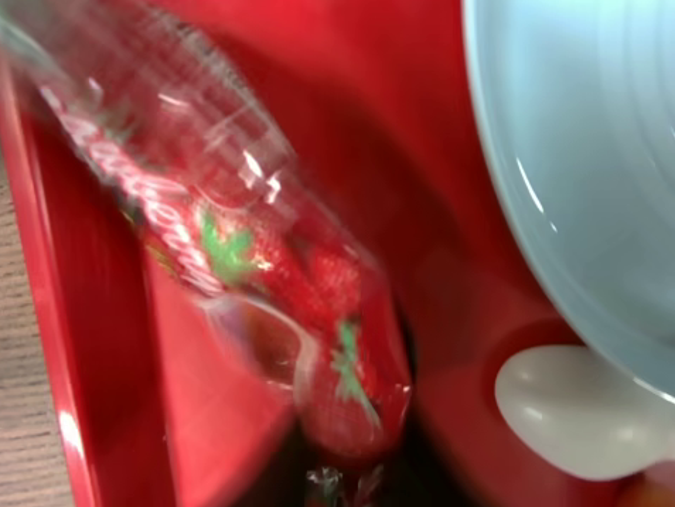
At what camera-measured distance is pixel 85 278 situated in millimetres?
87

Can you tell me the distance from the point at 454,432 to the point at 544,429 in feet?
0.073

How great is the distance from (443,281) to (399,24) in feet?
0.184

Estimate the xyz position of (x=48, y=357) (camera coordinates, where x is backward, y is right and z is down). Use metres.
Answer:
(-0.085, -0.052, 0.019)

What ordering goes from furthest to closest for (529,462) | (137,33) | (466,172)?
(529,462)
(466,172)
(137,33)

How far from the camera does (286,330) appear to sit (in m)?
0.086

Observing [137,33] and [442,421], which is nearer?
[137,33]

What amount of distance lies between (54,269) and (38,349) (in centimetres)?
3.3

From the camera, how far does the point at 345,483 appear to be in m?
0.071

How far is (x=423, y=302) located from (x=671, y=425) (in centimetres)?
7.4

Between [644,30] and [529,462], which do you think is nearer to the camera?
[644,30]

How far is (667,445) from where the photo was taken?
0.373ft

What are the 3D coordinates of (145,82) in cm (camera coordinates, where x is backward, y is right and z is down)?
(-7.8, -3.2, -2.9)

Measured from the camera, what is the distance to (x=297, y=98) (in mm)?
94

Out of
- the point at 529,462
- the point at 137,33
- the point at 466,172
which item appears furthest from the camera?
the point at 529,462

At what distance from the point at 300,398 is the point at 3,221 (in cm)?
7.2

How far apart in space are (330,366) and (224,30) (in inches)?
2.63

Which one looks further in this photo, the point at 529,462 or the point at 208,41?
the point at 529,462

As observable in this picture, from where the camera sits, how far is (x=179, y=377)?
0.106 metres

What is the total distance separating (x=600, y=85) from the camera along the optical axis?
3.82 inches

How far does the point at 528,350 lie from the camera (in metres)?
0.107

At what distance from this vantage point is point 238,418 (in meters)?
0.110

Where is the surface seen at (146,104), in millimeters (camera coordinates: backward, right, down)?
(-78, -32, -25)
